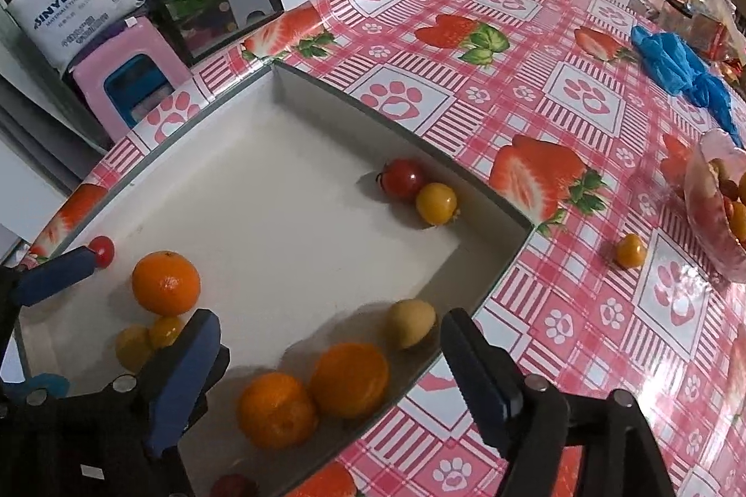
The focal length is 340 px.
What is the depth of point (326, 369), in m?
0.134
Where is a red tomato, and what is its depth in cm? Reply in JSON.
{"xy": [403, 177], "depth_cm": 18.3}
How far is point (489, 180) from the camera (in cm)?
19.7
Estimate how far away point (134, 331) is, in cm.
16.2
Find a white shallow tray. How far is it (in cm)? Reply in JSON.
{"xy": [294, 91], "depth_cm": 23.8}
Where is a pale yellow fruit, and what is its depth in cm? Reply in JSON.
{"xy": [410, 321], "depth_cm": 14.3}
